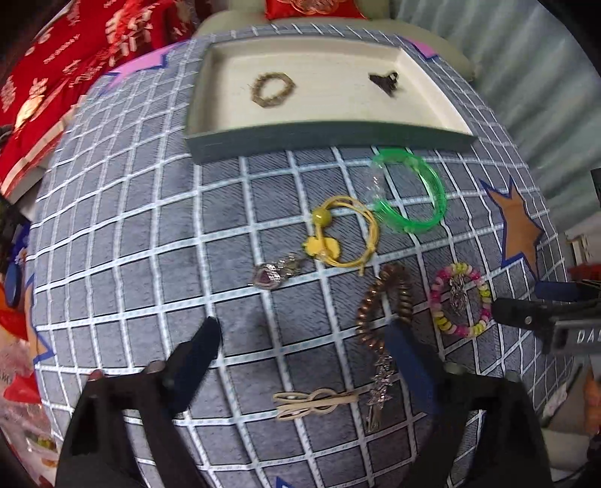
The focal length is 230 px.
Input: Range to the point at 167,250? Answer in a sentence.
Output: The depth is 14.9 cm.
Input: Is the separation between the yellow bead at pixel 346,236 and the camera under 7 cm?
Output: No
Input: Can you tell how far the grey checked tablecloth at pixel 150,244 is from the camera? Answer in a sentence.
Output: The depth is 14.9 cm.
Input: I want to know how far the beige hair clip at pixel 311,404 is from the camera. Answer in a sentence.
Output: I'd say 13.0 cm.
